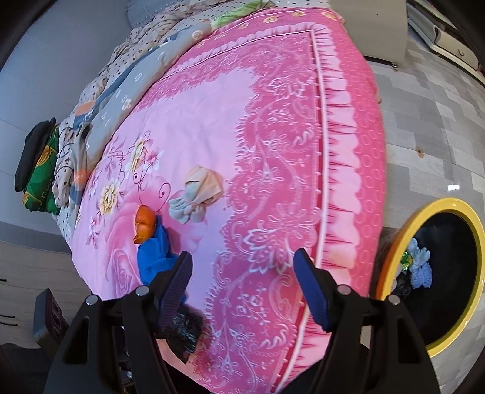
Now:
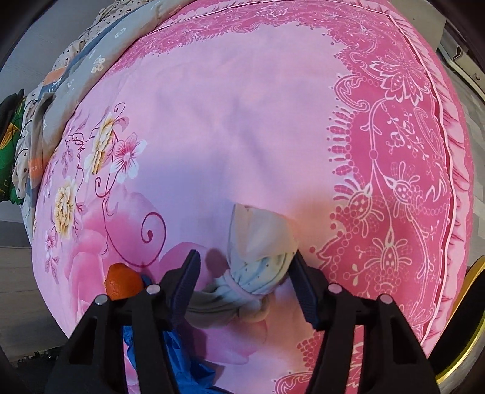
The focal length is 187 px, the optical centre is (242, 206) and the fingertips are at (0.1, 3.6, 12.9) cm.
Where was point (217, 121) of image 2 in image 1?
[195, 136]
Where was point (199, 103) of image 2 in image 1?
[187, 128]
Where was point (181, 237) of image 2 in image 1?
[176, 190]
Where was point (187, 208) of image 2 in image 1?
[180, 177]
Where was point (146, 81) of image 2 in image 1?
[161, 117]
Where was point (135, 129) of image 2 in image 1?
[157, 145]
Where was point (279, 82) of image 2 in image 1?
[221, 111]
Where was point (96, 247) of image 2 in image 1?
[132, 211]
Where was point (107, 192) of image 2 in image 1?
[141, 179]
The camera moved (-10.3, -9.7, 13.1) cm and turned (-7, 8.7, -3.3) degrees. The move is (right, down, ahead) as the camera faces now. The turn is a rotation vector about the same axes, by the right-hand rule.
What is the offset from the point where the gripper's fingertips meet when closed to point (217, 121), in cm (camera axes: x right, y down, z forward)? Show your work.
Same point in image 1: (195, 136)
Lens distortion: too large to triangulate
Depth ≈ 15.0 cm
Right of the camera ≈ -2.2 cm
Down from the camera ≈ -7.4 cm
Offset = (right, down, depth) - fingertips = (-2.2, -7.4, 15.0) - (0.1, 3.6, 12.9) = (-2.3, -11.0, 2.1) cm
Would the fingertips close on that exact spot? no
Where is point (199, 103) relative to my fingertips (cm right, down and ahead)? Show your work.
Same point in image 1: (187, 128)
Lens distortion: too large to triangulate
Depth ≈ 16.0 cm
Right of the camera ≈ -4.2 cm
Down from the camera ≈ -10.1 cm
Offset = (right, down, depth) - fingertips = (-4.2, -10.1, 16.0) - (0.1, 3.6, 12.9) = (-4.3, -13.7, 3.1) cm
Would the fingertips close on that exact spot? no
